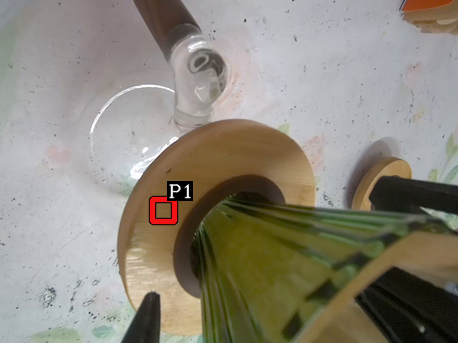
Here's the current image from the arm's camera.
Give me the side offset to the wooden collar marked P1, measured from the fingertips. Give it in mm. It comes to 11 millimetres to the left.
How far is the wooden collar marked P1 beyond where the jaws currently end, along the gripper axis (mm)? 25 millimetres or so.
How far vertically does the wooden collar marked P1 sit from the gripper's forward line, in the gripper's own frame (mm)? That's 19 millimetres up, gripper frame.
